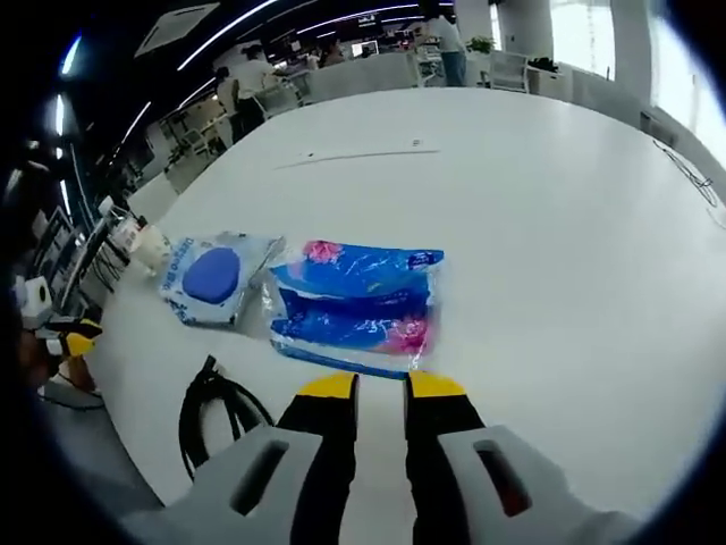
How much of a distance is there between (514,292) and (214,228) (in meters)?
0.415

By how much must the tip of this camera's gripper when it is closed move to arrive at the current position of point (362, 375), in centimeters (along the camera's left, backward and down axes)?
(1.9, -2.6, 2.0)

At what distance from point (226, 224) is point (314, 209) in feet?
0.550

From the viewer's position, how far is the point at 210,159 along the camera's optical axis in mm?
3575

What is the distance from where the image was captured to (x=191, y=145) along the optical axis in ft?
10.859

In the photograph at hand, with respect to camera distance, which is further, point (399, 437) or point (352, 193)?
point (352, 193)

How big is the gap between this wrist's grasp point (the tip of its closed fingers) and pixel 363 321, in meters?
0.050

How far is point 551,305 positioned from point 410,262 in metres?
0.126

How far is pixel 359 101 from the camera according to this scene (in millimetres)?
673

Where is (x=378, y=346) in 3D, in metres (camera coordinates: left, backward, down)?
(-0.003, -0.161, 0.056)

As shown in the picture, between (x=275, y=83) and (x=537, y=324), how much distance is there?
3.719m

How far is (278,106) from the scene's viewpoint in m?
2.425

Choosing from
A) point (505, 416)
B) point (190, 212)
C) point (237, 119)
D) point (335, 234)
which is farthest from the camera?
point (237, 119)

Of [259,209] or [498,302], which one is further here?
[259,209]

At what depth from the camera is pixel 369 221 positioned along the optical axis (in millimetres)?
250

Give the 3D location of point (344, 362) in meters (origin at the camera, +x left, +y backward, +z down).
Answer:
(0.021, -0.160, 0.068)

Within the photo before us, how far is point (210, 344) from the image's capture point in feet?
0.629

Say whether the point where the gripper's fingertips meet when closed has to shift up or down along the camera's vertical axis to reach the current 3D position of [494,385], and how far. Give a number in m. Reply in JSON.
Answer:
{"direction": "down", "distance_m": 0.022}

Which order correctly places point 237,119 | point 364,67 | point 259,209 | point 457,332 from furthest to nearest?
point 237,119 → point 364,67 → point 259,209 → point 457,332

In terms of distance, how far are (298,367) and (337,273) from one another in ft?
0.284

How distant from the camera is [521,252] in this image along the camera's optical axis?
0.187 metres

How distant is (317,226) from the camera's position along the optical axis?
0.265m

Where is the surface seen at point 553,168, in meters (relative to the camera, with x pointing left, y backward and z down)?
(-0.263, -0.259, -0.144)

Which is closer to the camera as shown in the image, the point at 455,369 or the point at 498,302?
the point at 455,369

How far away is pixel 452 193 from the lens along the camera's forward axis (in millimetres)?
256

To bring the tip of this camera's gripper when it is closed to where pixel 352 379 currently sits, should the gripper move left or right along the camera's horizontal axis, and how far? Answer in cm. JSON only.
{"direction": "left", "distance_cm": 2.1}

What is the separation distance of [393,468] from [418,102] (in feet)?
2.377
